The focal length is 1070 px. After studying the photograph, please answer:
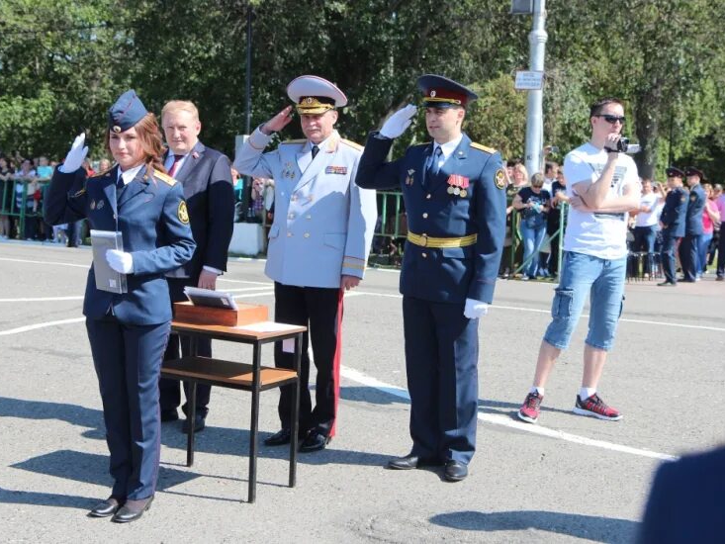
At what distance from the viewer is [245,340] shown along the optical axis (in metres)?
5.12

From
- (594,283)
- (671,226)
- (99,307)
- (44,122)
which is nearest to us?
(99,307)

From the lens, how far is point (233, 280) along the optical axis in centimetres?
1500

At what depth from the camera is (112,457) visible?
5.08 m

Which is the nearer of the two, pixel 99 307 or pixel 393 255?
pixel 99 307

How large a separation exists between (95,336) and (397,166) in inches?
75.9

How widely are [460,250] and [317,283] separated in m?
0.86

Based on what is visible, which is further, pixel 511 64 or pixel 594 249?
pixel 511 64

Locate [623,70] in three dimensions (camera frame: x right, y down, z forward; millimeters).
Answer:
(7397, -5703, 30462)

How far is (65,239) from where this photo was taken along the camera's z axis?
2255 centimetres

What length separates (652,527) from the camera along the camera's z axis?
113cm

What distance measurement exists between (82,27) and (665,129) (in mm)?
20961

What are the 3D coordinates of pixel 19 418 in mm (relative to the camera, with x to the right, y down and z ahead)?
(-2163, 926, 6733)

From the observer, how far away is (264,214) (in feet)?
69.0

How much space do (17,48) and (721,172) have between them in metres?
45.1

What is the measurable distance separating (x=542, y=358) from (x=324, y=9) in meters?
20.8

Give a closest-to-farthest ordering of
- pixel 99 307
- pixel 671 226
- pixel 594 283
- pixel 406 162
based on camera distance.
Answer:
pixel 99 307 < pixel 406 162 < pixel 594 283 < pixel 671 226

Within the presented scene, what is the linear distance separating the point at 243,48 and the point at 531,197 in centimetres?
1199

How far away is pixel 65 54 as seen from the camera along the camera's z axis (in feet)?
136

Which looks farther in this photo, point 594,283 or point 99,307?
point 594,283

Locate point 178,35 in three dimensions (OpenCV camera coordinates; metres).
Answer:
(-4.73, -6.09, 27.49)

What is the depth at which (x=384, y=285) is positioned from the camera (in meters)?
15.1

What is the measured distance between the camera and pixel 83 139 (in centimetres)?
512
